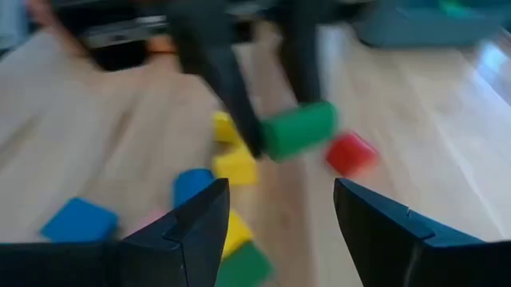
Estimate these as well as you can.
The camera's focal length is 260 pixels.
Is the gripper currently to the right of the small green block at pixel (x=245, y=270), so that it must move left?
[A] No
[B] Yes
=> B
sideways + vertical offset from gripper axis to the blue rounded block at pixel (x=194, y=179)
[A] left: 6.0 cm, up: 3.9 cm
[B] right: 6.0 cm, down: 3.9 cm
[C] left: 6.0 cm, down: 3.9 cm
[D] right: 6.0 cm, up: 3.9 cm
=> C
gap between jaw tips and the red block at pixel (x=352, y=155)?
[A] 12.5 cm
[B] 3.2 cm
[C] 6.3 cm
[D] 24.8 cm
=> A
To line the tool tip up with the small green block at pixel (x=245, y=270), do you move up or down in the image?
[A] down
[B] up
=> A
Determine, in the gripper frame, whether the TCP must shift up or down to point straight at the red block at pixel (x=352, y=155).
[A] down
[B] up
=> A
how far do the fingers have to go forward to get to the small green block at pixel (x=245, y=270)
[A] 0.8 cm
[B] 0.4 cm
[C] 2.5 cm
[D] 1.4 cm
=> C
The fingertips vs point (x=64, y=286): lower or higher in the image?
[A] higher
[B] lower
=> A
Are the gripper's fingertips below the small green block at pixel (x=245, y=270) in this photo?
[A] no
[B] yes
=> A
